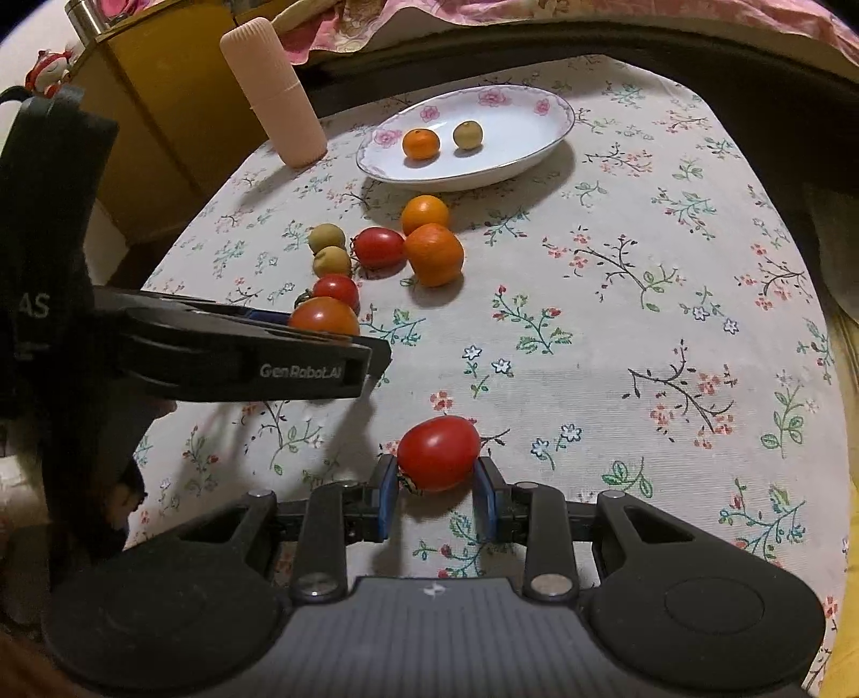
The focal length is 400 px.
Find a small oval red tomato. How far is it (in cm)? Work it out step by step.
Pixel: (438, 454)
Opposite edges: (426, 421), (453, 488)
Span in pixels = √((453 - 426)² + (488 - 421)²) = 72 px
Actual span ≈ 2.6 cm
Depth = focal length · actual span / span in pixels = 400 · 2.6 / 72 = 14.4 cm
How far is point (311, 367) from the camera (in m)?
0.119
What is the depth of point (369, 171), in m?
0.271
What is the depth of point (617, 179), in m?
0.240
